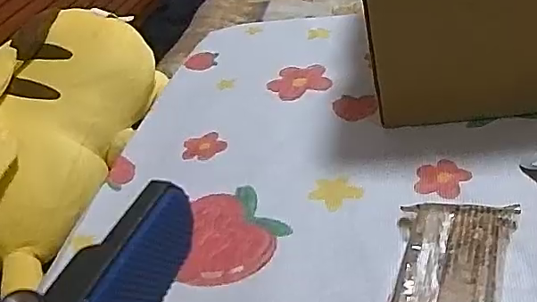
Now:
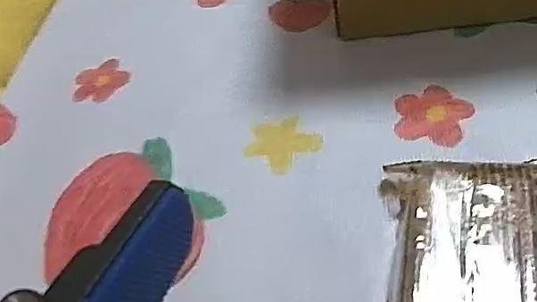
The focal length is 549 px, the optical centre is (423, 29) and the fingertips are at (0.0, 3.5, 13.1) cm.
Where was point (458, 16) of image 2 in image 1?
[472, 111]
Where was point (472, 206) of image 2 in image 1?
[452, 231]
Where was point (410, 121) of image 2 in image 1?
[425, 182]
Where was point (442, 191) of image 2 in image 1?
[434, 221]
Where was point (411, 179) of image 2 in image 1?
[417, 215]
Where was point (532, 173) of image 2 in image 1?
[498, 214]
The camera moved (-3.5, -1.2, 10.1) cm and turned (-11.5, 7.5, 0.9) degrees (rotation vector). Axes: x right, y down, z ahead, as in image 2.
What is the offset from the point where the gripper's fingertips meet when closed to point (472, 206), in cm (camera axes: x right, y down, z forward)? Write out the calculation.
Match in image 1: (452, 231)
Lens distortion: too large to triangulate
Estimated depth ≈ 16.9 cm
Right of the camera ≈ 1.6 cm
Down from the camera ≈ 5.7 cm
Offset = (right, down, depth) − fingertips = (1.6, 5.7, 16.9) − (0.0, 3.5, 13.1) = (1.6, 2.2, 3.8) cm
If I closed now, would that point be between the fingertips? no
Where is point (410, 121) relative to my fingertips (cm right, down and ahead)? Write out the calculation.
Match in image 1: (425, 182)
Lens distortion: small
Without the rotation = (425, 182) rotated by (11.5, -7.5, -0.9) degrees = (355, 69)
Disparity in x = 355 − 410 = -55 px
Pixels from centre = 355 − 423 = -68 px
Depth = (focal length × move right − pixels from centre × move ahead) ÷ disparity = (549 × (-3.5) − (-68) × 10.1) ÷ (-55) = (-1921.5 − (-686.8)) ÷ (-55) = -1234.7 ÷ (-55) = 22.4 cm
Right of the camera = (x − centre x) × depth ÷ focal length = (410 − 423) × 22.4 ÷ 549 = -0.5 cm
Down from the camera = (y − centre y) × depth ÷ focal length = (121 − 29) × 22.4 ÷ 549 = 3.8 cm
Offset = (right, down, depth) − fingertips = (-0.5, 3.8, 22.4) − (0.0, 3.5, 13.1) = (-0.5, 0.3, 9.3) cm
If I closed now, would that point be between the fingertips? no
